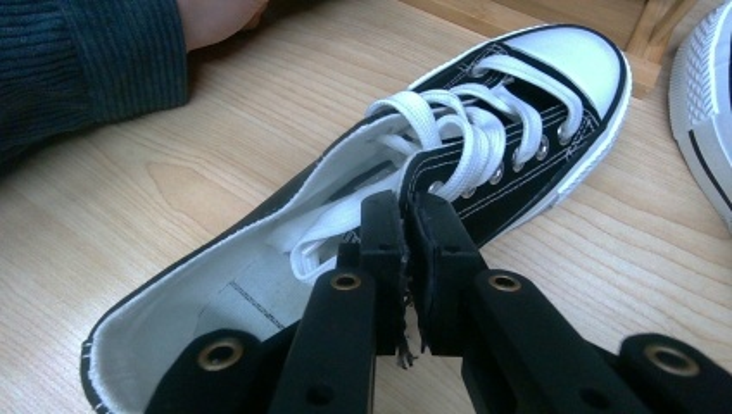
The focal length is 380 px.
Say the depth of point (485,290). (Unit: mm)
69

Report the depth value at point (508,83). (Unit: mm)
154

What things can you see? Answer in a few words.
Sneakers, a sleeved arm, a wooden surface, gripper fingers.

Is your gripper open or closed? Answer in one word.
Closed

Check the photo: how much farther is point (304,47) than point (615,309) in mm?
70

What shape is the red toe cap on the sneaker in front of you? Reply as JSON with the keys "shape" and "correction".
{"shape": "rounded", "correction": "The toe cap is white, not red."}

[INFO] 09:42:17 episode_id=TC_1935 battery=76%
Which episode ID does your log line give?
The episode ID in the log line is TC_1935.

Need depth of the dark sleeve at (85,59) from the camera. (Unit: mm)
162

